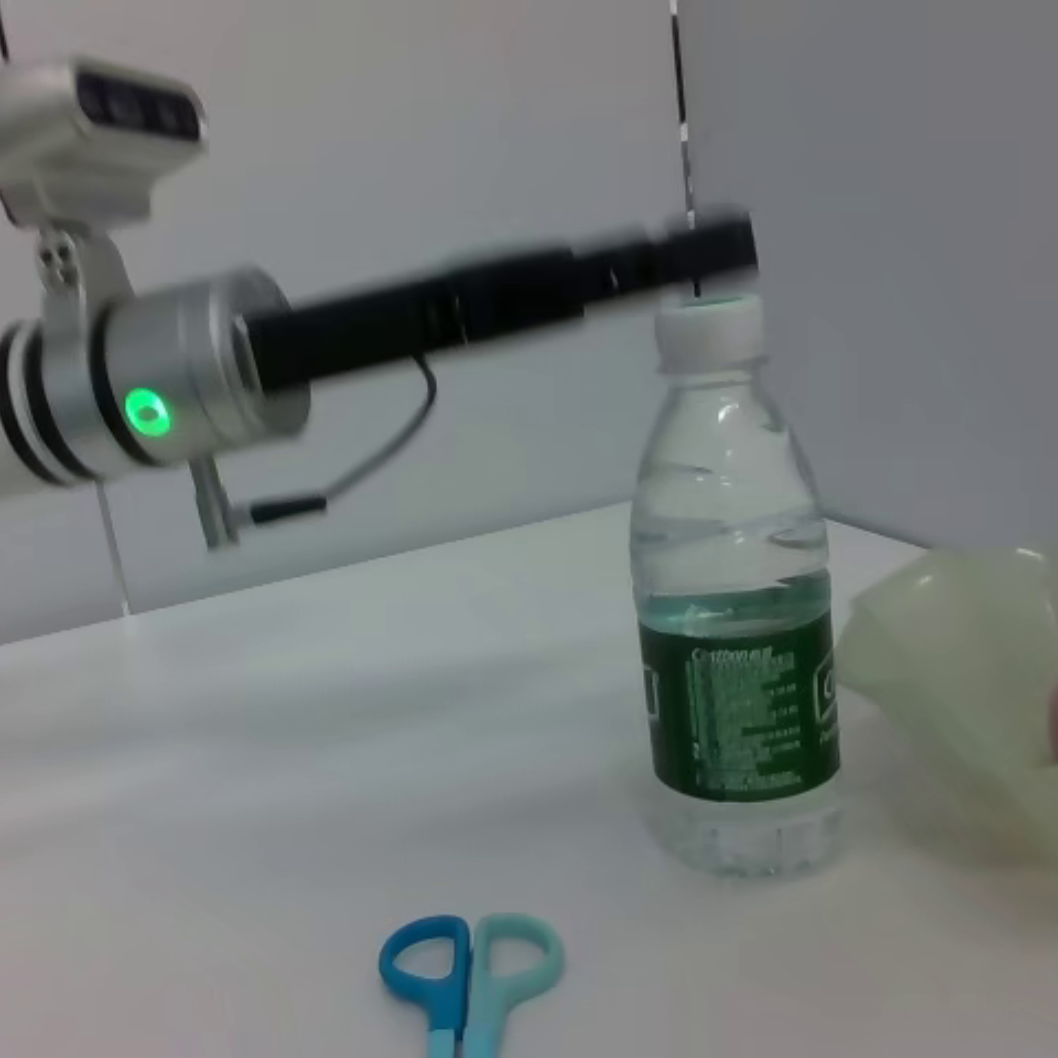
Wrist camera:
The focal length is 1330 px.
Reading the picture as a north-up map, is the scissors further south than the bottle seen at 728,523?
Yes

Suppose someone rolled the bottle seen at 728,523 directly at the scissors. Would it head toward the left or right of the photo?
Left

If this image were projected onto a thin screen and watched from in front of the screen, would the scissors appear to the right or left of the bottle seen at 728,523?
Left

